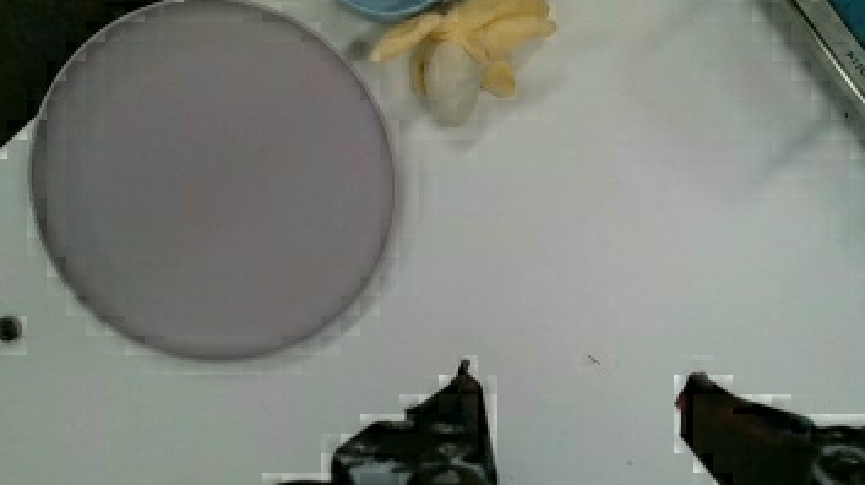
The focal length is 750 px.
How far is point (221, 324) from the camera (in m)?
0.52
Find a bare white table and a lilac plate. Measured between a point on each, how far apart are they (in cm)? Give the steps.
Bare white table: pixel (594, 226), depth: about 54.2 cm
Lilac plate: pixel (214, 175), depth: about 51.9 cm
Difference across the image: about 26.7 cm
Depth difference = 54.2 - 51.9 = 2.3 cm
Total distance = sqrt(difference across the image^2 + depth difference^2) = sqrt(26.7^2 + 2.3^2) = 26.8 cm
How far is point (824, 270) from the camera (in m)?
0.54
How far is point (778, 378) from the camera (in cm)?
53.1
